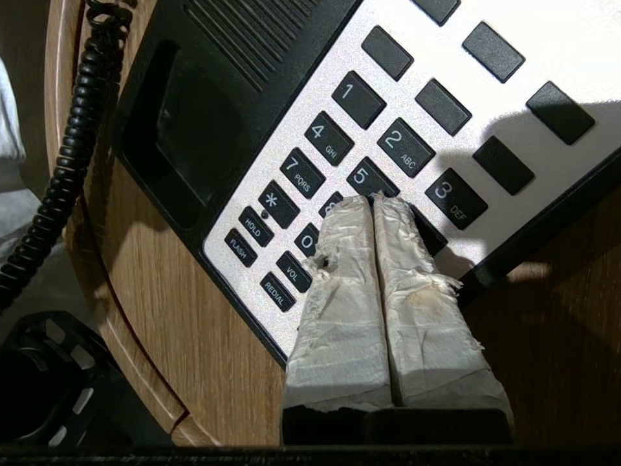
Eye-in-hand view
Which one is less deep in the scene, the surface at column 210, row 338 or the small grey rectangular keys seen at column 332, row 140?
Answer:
Pretty sure it's the small grey rectangular keys seen at column 332, row 140.
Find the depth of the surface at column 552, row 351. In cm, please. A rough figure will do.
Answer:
Estimated at 15 cm.
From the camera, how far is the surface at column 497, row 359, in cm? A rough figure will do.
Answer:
About 16 cm.
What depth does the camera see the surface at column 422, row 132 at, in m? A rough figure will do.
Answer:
The camera is 0.12 m from the surface at column 422, row 132.
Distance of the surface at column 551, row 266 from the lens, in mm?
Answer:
Somewhere near 148 mm.
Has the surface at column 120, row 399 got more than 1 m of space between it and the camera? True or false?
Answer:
False
